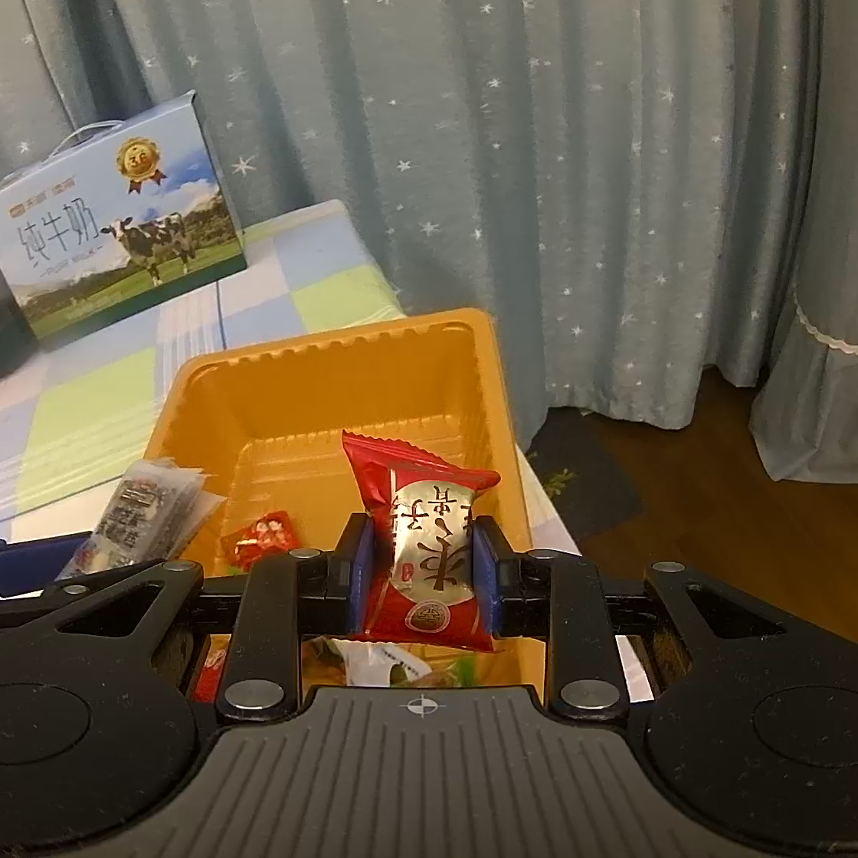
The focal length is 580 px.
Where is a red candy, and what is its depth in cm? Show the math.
Pixel: (416, 496)
Endpoints: (413, 641), (421, 450)
Size in the image = √((421 - 413)² + (641 - 450)²) = 191 px
Physical size ≈ 4.8 cm
Depth = focal length · physical size / size in the image = 580 · 4.8 / 191 = 14.6 cm
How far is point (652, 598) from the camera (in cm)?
8.2
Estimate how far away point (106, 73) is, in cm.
61.0
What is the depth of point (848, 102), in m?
0.67
